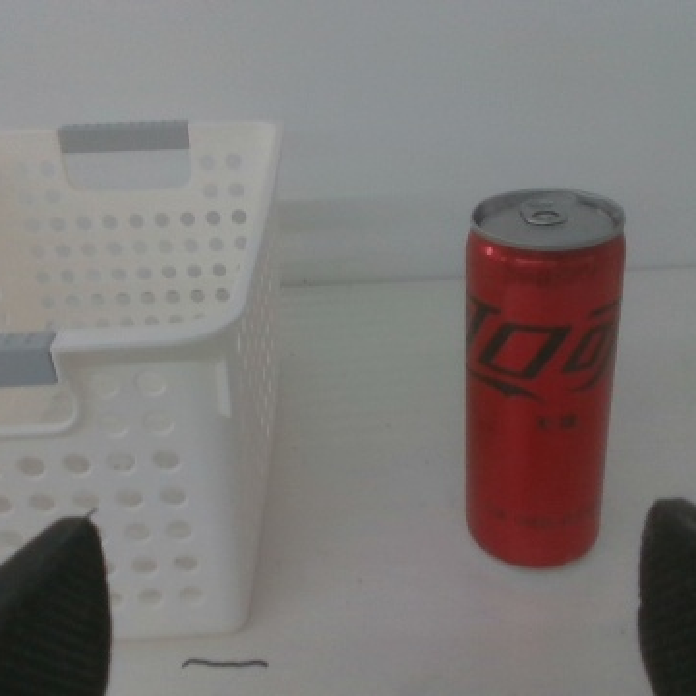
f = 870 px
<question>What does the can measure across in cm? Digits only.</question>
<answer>5.3</answer>
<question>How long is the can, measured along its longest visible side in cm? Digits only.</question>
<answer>15.2</answer>
